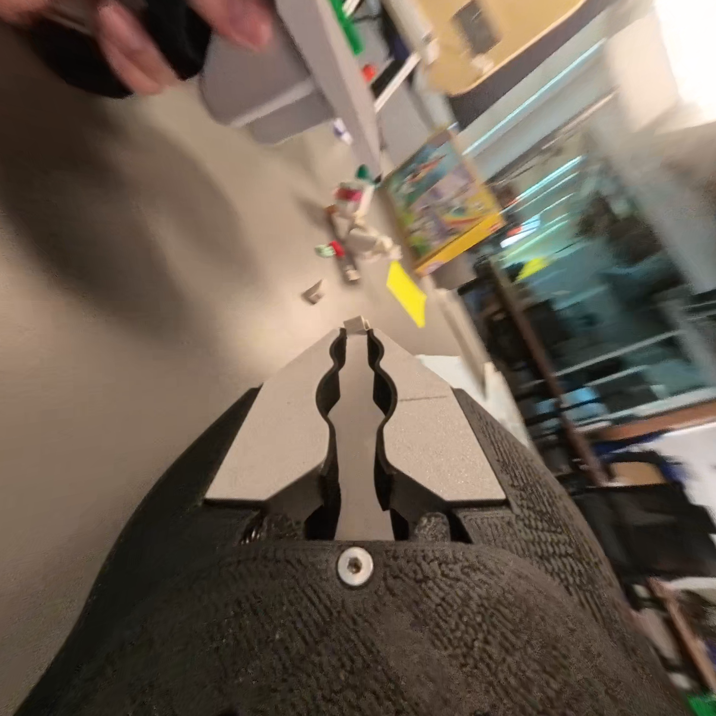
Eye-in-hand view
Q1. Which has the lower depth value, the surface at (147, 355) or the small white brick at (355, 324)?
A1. The surface at (147, 355) is closer to the camera.

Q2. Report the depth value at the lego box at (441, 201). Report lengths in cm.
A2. The depth is 48 cm.

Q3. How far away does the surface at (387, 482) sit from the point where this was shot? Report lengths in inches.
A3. Looks like 3 in.

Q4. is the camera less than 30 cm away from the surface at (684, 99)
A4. No

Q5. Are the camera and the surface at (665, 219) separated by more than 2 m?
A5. Yes

